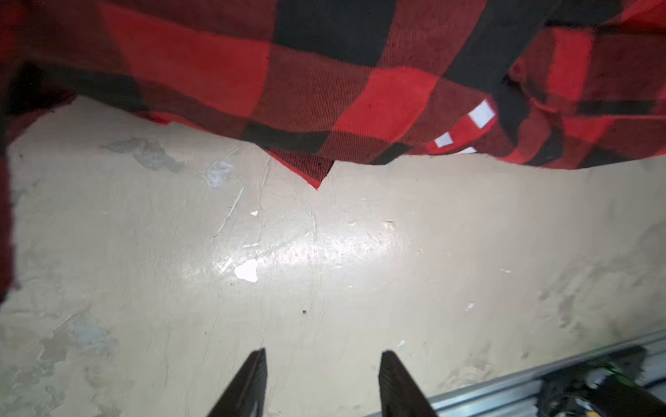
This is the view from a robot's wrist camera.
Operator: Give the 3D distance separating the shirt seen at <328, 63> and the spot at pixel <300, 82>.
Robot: The distance is about 1.1 cm.
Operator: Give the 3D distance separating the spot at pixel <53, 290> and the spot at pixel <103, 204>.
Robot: The distance is about 6.3 cm.
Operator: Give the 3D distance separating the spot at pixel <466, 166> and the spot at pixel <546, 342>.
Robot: The distance is about 27.3 cm.
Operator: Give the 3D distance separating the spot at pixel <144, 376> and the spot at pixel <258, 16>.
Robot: The distance is about 23.9 cm.
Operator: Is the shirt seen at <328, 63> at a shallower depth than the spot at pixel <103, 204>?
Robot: yes
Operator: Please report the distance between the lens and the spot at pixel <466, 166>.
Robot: That's 22.9 cm.
